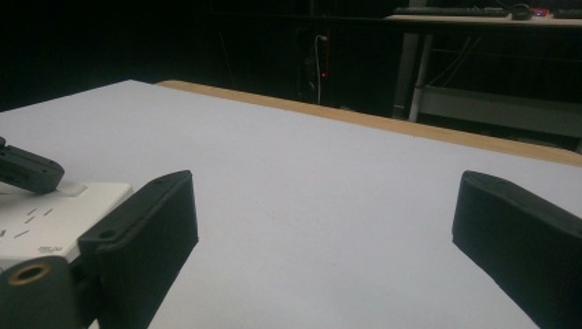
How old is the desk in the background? I can't tell the desk's age from this photo.
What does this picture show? Two dark gripper fingers reach over a mostly empty white tabletop, with a white power strip and a black plug at the left and a desk in the dim background.
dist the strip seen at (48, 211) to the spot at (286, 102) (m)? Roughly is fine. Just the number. 0.41
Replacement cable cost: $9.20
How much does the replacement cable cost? The replacement cable costs $9.20.
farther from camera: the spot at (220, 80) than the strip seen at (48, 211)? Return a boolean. True
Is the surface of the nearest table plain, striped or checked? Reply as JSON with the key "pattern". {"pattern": "plain"}
